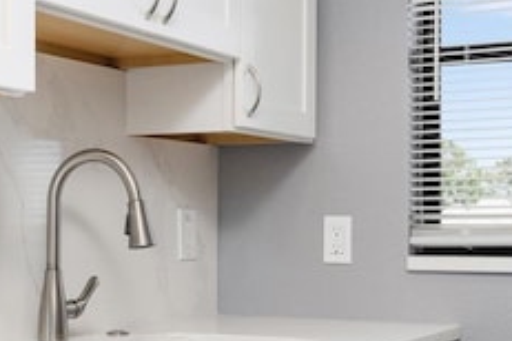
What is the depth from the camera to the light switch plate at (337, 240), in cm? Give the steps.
Opposite edges: (337, 215), (337, 264)
Physical size across the line of sight: about 11.4 cm
Size in pixels = 264 - 215 = 49 px
Focal length: about 1160 px
Distance = focal length * physical size / size in pixels = 1160 * 11.4 / 49 = 269.9 cm
